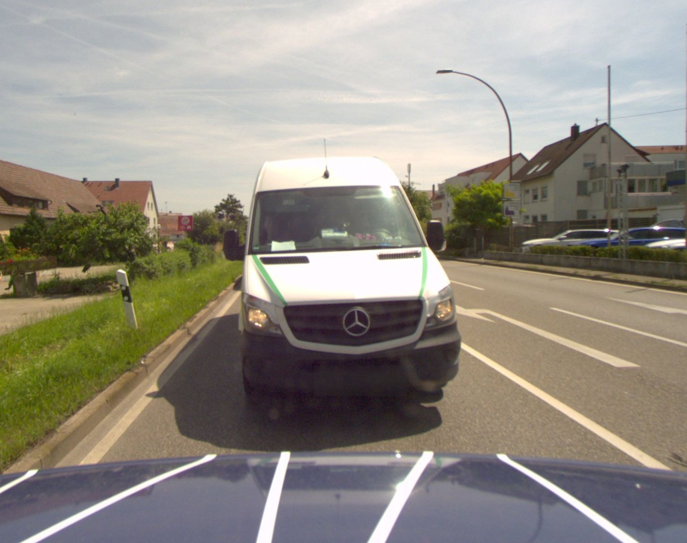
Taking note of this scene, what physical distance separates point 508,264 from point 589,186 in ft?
94.4

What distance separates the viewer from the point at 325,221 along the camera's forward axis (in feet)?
18.3

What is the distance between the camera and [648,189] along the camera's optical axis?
4169cm

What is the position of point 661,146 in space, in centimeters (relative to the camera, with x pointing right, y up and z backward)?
(4752, 1943, -7084)

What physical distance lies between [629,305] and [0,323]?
15.3m

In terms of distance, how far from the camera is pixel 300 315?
3288 mm

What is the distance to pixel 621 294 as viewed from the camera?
1166cm

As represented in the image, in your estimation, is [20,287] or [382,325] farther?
[20,287]

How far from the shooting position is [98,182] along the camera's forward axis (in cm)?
6632

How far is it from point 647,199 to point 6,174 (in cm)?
6044

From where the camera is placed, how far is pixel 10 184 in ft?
117

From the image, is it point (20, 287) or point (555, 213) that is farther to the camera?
point (555, 213)

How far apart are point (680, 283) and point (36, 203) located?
152 ft

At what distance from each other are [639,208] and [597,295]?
1344 inches

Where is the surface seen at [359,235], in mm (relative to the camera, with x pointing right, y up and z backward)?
(138, 461, -5254)

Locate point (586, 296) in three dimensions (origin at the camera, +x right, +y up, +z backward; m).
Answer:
(5.81, -0.56, -11.40)

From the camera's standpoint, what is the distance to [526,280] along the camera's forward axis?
50.3 ft

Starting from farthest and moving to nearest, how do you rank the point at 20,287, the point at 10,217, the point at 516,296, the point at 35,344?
the point at 10,217 > the point at 20,287 > the point at 516,296 > the point at 35,344

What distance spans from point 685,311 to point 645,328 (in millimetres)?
2098

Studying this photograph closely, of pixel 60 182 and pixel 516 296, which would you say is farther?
pixel 60 182

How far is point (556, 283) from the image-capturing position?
552 inches

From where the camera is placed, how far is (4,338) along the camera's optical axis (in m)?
8.69

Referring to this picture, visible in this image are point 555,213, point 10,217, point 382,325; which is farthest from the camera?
point 555,213
